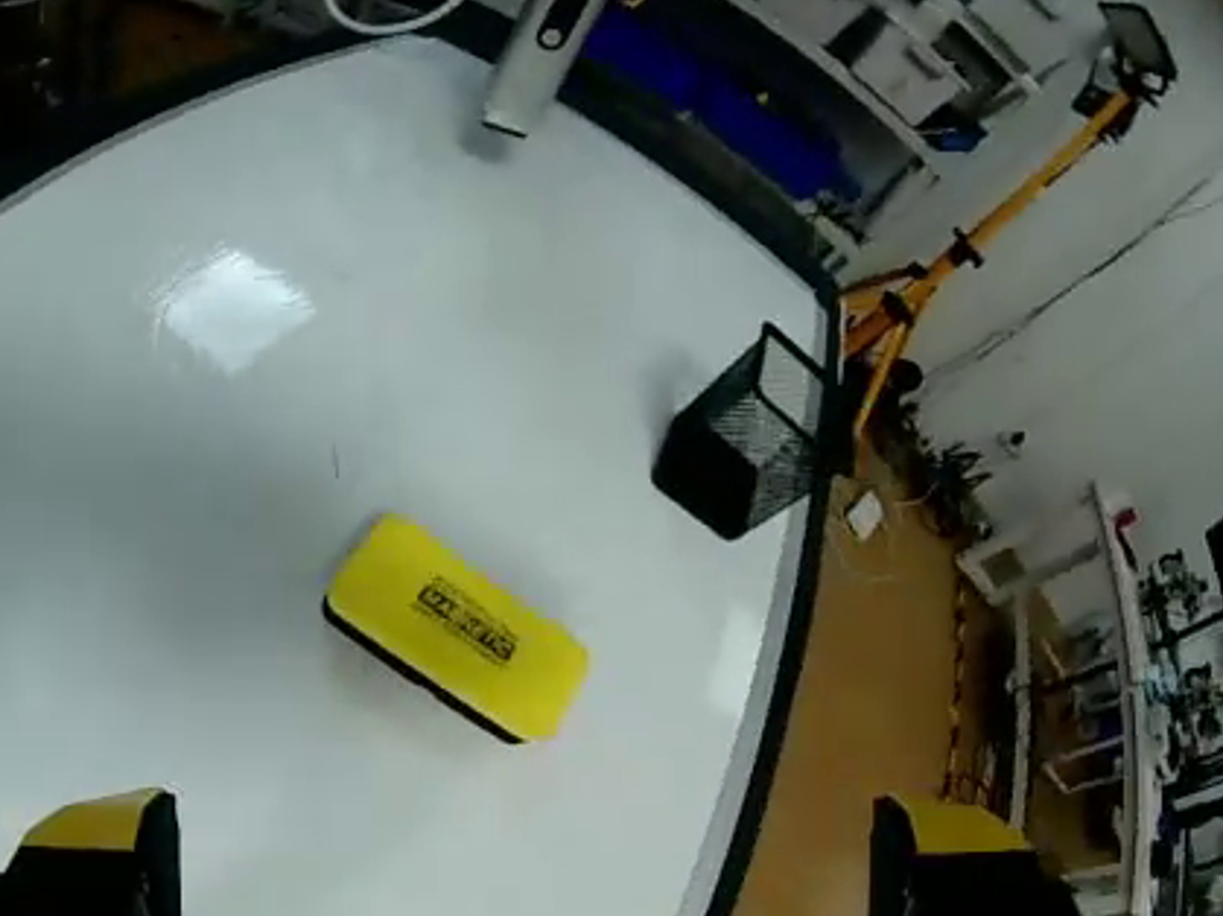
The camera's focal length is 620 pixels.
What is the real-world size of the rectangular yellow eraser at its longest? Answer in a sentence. From one end to the other, the rectangular yellow eraser is roughly 4.3 inches.
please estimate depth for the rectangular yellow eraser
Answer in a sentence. By my estimate, the rectangular yellow eraser is 9.5 inches from the camera.
